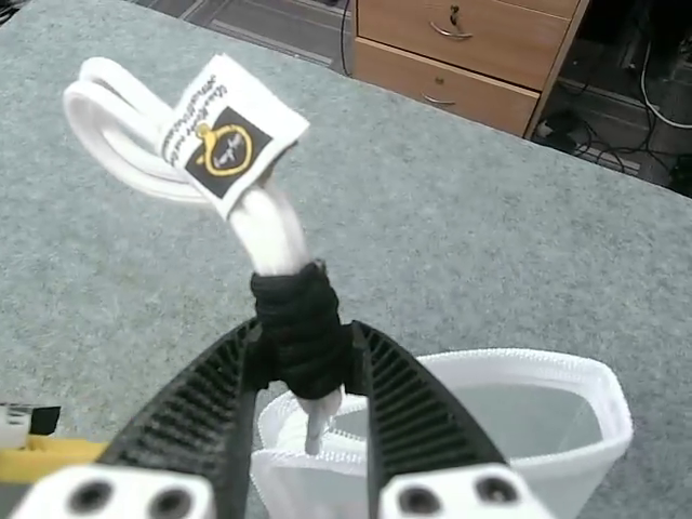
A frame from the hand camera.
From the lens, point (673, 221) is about 39.6cm away.
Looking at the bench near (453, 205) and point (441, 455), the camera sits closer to point (441, 455).
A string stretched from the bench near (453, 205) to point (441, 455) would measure 34.9cm.
